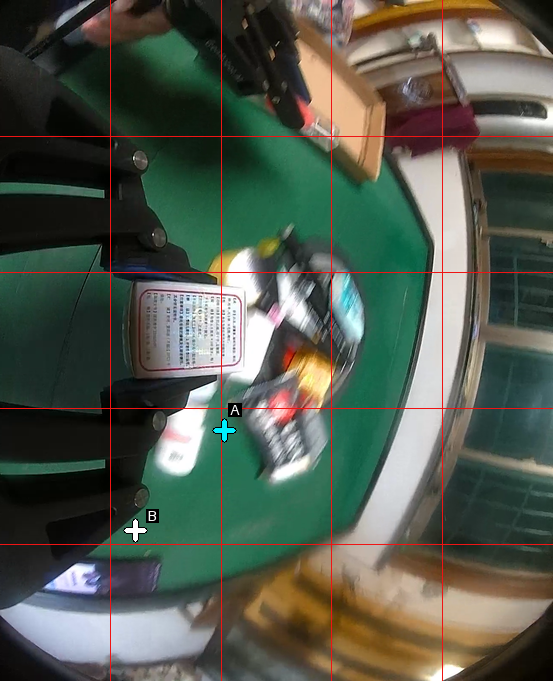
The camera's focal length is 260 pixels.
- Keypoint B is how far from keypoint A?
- 14.5 cm
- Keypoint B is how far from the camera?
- 17.2 cm
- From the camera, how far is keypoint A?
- 23.5 cm
